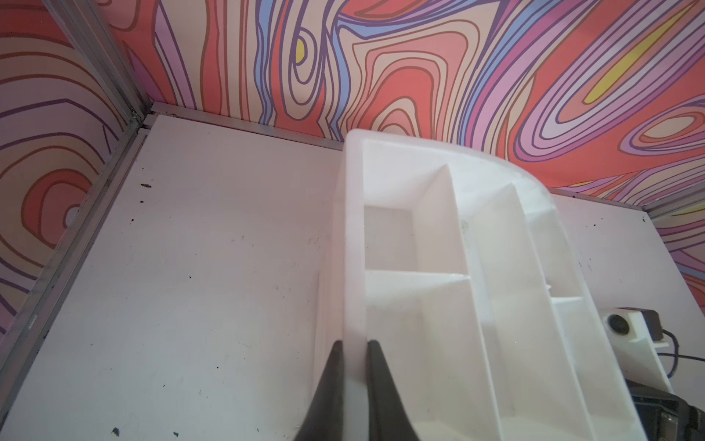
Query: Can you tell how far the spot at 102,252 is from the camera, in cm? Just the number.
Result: 30.6
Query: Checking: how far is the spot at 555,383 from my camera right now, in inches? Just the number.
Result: 5.0
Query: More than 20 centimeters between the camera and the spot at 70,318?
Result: yes
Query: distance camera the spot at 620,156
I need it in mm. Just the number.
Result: 517
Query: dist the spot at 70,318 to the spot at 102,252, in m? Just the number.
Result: 0.073
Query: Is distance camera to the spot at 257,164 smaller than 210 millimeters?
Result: no
